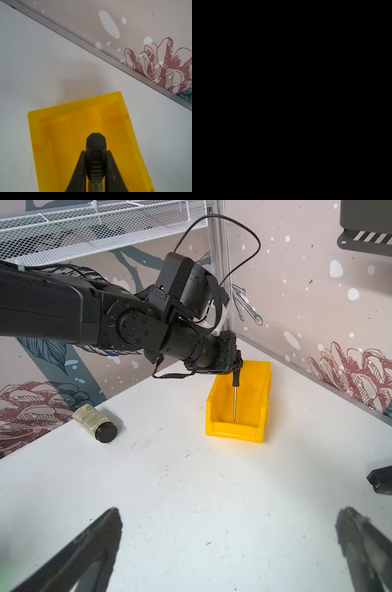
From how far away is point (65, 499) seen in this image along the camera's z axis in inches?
18.21

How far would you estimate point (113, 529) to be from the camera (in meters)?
0.095

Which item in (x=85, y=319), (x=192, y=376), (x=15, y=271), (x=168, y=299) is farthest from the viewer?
(x=192, y=376)

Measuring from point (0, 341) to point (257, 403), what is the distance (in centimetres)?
55.9

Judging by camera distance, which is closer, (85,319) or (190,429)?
(85,319)

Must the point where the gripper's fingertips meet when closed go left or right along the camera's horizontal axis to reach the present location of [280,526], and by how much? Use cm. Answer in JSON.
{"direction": "right", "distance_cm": 12.5}

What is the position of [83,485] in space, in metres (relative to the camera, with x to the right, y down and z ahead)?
(-0.215, 0.164, 0.476)

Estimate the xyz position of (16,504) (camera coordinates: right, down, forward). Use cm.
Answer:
(-33.1, 19.1, 47.9)

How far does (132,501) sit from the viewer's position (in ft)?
1.415

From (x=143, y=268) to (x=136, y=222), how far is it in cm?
10.9

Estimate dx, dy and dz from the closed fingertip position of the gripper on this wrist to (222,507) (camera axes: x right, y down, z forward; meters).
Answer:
(0.035, 0.134, 0.292)

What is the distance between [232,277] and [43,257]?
1.545 feet

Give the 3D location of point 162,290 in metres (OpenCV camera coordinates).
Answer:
(-0.041, -0.128, 0.293)

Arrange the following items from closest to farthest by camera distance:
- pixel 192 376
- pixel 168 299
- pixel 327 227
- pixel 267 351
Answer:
pixel 168 299
pixel 327 227
pixel 192 376
pixel 267 351

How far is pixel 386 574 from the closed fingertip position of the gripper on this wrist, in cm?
5.6

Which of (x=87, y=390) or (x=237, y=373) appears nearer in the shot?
(x=237, y=373)

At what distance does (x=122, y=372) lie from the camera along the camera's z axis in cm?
70.3

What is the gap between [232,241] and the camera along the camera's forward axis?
0.612m

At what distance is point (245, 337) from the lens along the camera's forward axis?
0.760m

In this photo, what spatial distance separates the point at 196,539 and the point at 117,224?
58.1cm

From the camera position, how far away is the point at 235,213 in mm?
563

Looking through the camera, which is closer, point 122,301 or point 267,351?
point 122,301

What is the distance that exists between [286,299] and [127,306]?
0.458 meters

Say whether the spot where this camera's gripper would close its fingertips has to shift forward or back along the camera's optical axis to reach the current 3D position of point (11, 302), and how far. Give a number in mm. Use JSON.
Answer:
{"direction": "forward", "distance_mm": 115}

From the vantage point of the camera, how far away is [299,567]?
0.304 metres

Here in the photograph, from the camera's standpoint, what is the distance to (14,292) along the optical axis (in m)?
0.207

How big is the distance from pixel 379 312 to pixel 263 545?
1.500 feet
